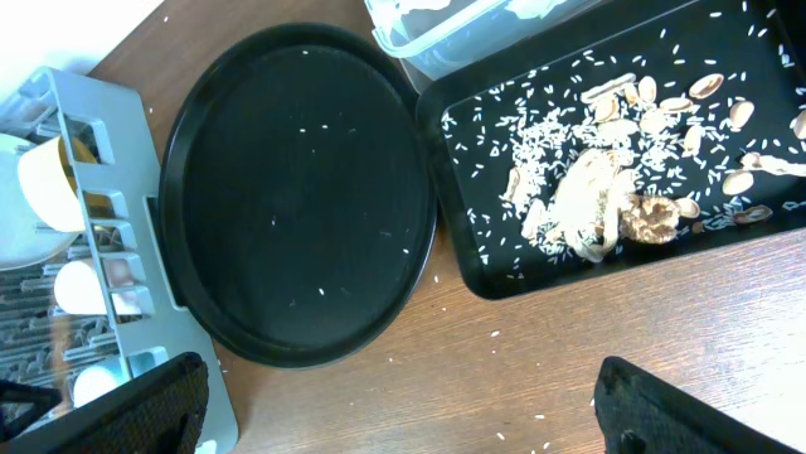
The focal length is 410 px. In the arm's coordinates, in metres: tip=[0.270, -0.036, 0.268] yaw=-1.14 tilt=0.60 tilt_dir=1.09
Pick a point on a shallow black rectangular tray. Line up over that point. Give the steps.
Shallow black rectangular tray: at (617, 30)
Spot straight below the gripper: (527, 278)
Error right in the image ≈ 0.072 m
Error up in the image ≈ 0.197 m
Image right, in the arm's axes = (cos(yaw), sin(yaw)) = (cos(-1.14), sin(-1.14)) = (0.418, -0.909)
Image up, in the arm's axes = (-sin(yaw), cos(yaw)) = (0.909, 0.418)
Move = error right × image right + error up × image up = 0.072 × (0.418, -0.909) + 0.197 × (0.909, 0.418) = (0.209, 0.017) m
Goal = tip + move = (0.270, -0.036) + (0.209, 0.017) = (0.479, -0.019) m
Length of the move = √(0.209² + 0.017²) = 0.210 m
Lined up before moving (within 0.02 m)? 0.210 ≥ 0.02, so no
